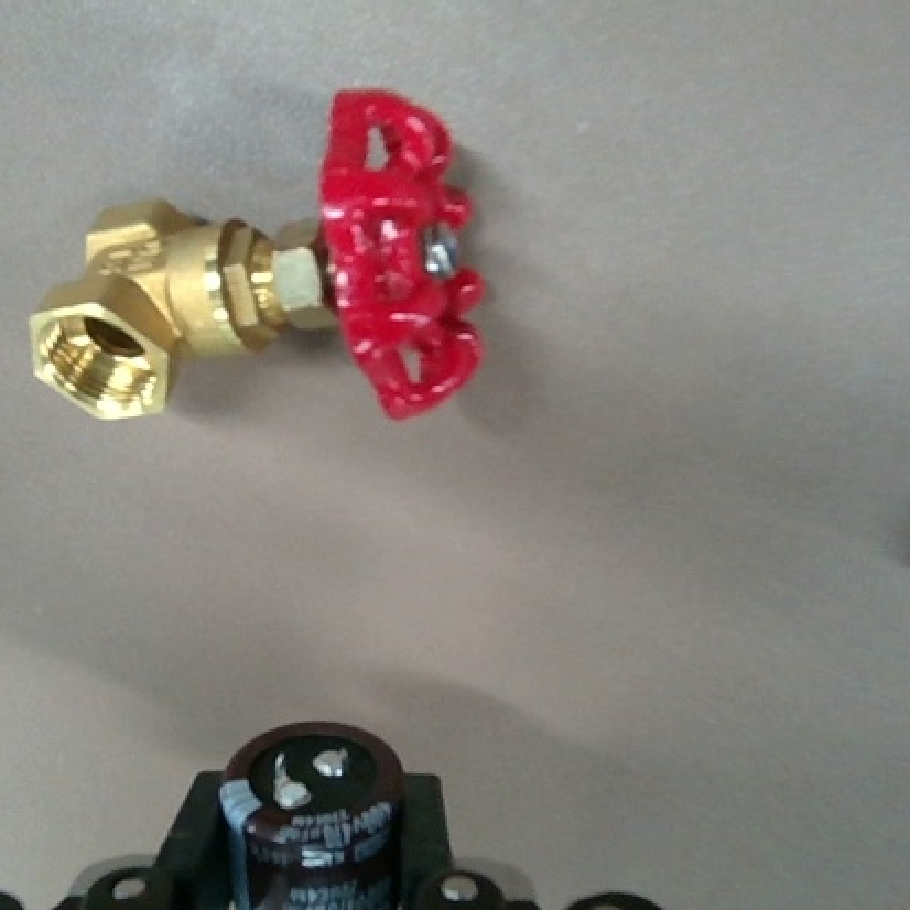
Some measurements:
Measured end to end, the valve handle is approximately 47 mm.
